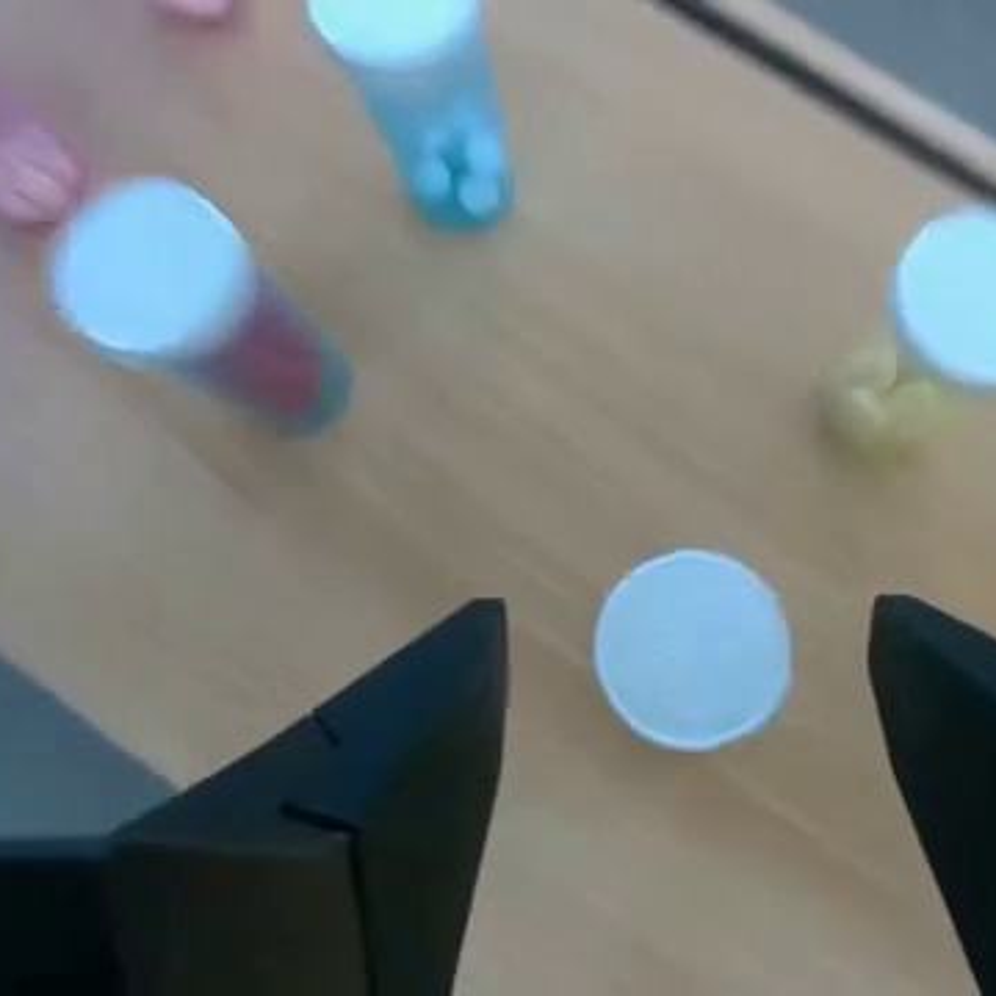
[request] To set a sponge in the opposite half of the image from the white cap at 690,632, should the robot put it in the right or left half?
[reply] Left
[request] If the white cap at 690,632 were in the middle of the frame, which direction, right or left, would the camera turn to put the bottle at 405,42 there instead?
[reply] Left
[request] If you crop this photo from the top edge downward, is the bottle at 405,42 the last of the two to be cut away, compared with the white cap at 690,632?
[reply] No
